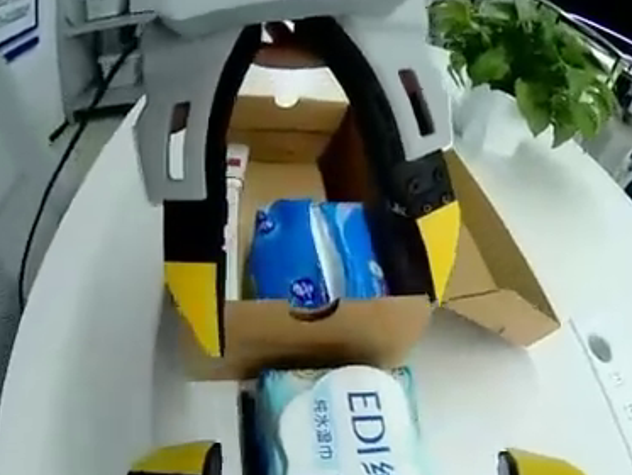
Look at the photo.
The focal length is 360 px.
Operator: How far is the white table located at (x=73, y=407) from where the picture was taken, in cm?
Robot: Approximately 19.4 centimeters
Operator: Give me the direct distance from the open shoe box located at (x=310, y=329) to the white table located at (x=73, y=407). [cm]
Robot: Approximately 18.8 centimeters
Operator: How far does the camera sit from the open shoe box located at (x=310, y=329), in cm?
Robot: Approximately 19.9 centimeters
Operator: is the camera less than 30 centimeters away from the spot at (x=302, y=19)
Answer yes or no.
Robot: Yes
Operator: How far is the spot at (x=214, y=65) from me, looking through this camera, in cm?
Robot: Approximately 10.3 centimeters
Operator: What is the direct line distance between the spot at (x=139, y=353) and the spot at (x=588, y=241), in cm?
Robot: Approximately 63.3 centimeters
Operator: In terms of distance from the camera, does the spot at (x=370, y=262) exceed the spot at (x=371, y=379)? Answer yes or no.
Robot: Yes
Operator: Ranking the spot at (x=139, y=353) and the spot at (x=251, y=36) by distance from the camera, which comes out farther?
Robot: The spot at (x=139, y=353)
